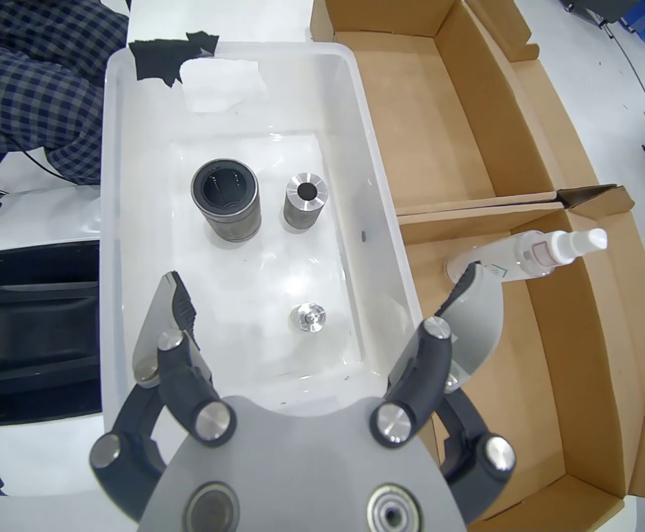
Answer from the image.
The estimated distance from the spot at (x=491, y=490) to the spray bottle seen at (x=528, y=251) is seven inches.
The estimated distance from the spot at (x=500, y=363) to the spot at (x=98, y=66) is thirty-two inches.
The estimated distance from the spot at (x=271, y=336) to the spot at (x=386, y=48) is seventeen inches.
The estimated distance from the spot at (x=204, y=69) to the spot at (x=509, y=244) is twelve inches.
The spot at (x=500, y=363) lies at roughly ten inches from the camera.
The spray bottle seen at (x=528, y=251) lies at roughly seven inches from the camera.
